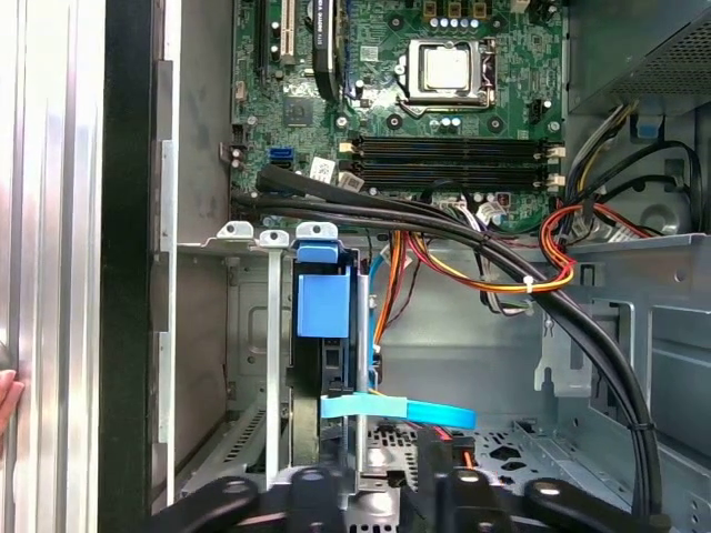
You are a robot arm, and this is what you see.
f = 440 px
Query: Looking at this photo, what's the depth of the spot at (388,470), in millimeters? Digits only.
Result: 264
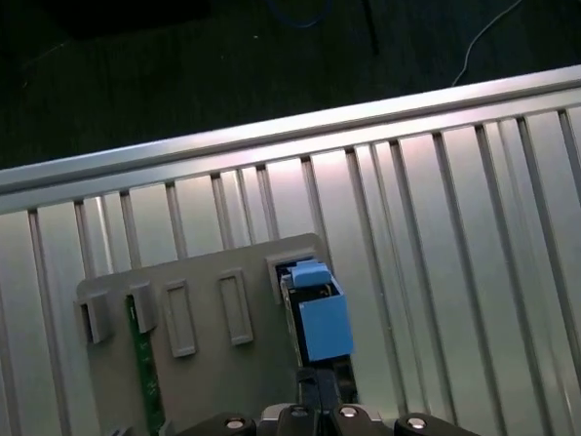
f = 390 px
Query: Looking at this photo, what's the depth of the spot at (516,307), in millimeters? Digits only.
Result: 335
